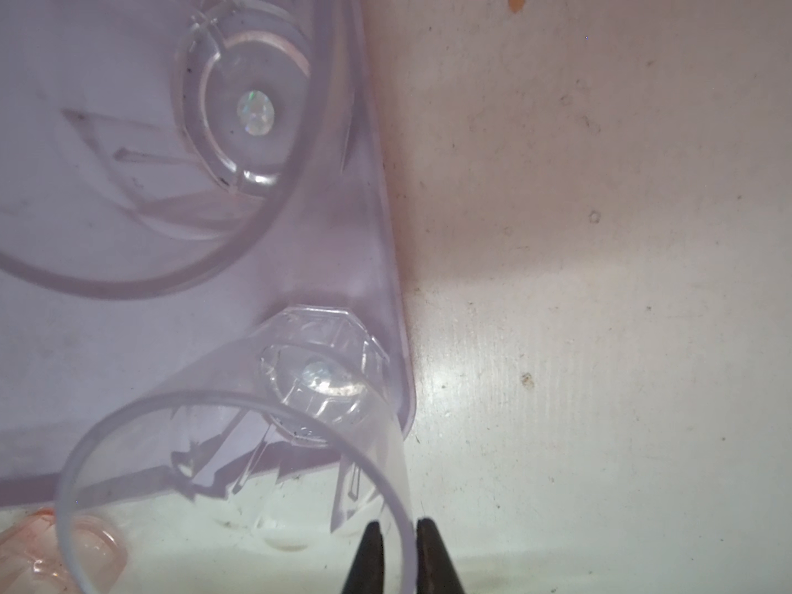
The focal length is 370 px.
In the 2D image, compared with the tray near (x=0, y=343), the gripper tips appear lower.
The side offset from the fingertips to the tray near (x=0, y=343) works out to 18 centimeters to the left.
